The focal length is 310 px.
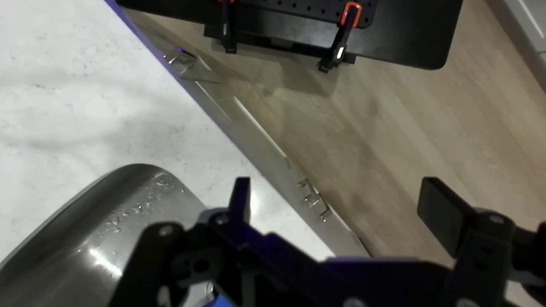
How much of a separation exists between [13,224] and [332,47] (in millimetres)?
578

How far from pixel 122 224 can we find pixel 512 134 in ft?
5.571

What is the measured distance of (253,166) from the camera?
0.461 m

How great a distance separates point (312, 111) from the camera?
1.447 m

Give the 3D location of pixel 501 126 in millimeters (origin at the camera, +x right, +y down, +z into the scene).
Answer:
(1075, -132, 1492)

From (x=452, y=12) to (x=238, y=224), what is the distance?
0.628 metres

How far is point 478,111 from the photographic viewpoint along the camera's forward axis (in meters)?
1.475

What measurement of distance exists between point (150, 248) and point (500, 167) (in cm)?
183.2

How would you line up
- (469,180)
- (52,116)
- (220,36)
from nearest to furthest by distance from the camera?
(52,116) < (220,36) < (469,180)

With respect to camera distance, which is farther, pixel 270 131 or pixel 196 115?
pixel 270 131

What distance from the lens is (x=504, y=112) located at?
147.9 cm

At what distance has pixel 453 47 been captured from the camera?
1.411m

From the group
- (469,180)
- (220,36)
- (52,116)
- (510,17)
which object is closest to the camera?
(52,116)

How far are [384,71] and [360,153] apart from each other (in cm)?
38.7

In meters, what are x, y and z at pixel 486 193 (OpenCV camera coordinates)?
(1.050, 0.198, 1.563)

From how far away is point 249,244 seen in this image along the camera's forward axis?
0.310ft

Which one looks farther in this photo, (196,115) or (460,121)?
(460,121)

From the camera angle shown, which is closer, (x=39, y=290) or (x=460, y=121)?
(x=39, y=290)

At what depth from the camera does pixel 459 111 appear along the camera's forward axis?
1.472 meters

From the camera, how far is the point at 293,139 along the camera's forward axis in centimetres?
147.3

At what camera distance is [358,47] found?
22.80 inches

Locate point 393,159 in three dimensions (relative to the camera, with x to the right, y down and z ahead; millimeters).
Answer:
(566, 27, 1511)

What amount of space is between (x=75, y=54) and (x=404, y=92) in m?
1.345
